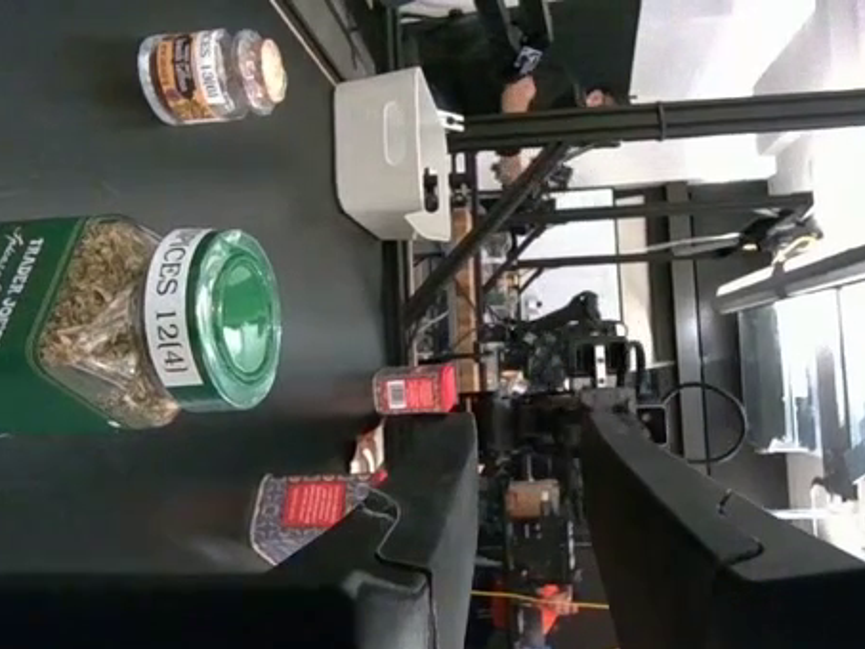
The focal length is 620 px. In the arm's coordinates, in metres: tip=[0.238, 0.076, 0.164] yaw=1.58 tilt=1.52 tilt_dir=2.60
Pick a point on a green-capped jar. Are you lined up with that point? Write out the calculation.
Green-capped jar: pixel (69, 325)
Spot straight below the gripper: left of the image
Error right in the image ≈ -0.004 m
Error up in the image ≈ 0.032 m
Image right, in the arm's axes = (cos(yaw), sin(yaw)) = (cos(1.58), sin(1.58)) = (-0.009, 1.000)
Image up, in the arm's axes = (-sin(yaw), cos(yaw)) = (-1.000, -0.009)
Move = error right * image right + error up * image up = -0.004 * (-0.009, 1.000) + 0.032 * (-1.000, -0.009) = (-0.032, -0.004) m
Goal = tip + move = (0.238, 0.076) + (-0.032, -0.004) = (0.206, 0.072) m
Distance to move = sqrt((-0.032)^2 + (-0.004)^2) = 0.032 m
Lined up (within 0.02 m)? 0.032 >= 0.02, so no
